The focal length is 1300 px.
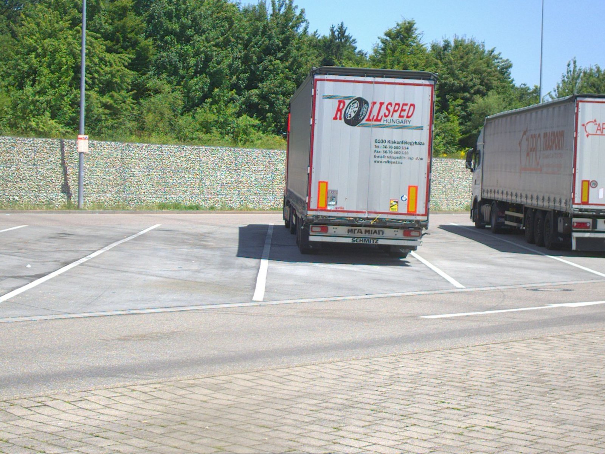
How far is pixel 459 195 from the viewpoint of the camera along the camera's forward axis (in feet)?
212

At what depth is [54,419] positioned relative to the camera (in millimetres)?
7877

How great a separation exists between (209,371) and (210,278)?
37.2 ft

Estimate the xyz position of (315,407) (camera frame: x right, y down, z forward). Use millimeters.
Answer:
(85, 1188, 8601)

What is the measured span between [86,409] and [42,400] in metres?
0.36

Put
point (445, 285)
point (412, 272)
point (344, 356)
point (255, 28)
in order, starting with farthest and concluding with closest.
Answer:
point (255, 28), point (412, 272), point (445, 285), point (344, 356)

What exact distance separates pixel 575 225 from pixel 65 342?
878 inches

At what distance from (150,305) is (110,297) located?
0.94 m

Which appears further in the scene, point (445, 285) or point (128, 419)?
point (445, 285)

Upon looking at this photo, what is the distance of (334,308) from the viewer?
17.9 m

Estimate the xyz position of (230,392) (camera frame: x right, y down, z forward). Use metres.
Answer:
(-0.50, 1.15, 9.04)

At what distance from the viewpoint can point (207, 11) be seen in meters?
57.7

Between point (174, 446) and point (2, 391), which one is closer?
point (174, 446)

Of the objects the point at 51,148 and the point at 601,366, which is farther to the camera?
the point at 51,148

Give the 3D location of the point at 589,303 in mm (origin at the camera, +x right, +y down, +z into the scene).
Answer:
(4210, 1116, 19083)

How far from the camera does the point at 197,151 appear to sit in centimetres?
5270

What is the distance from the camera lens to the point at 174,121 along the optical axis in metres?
54.4

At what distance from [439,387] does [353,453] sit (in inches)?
99.2

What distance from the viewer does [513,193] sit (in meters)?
41.5

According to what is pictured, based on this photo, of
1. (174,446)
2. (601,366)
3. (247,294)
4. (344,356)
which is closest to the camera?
(174,446)

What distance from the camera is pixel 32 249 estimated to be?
2704cm

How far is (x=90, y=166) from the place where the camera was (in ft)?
160

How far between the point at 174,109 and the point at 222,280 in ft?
111
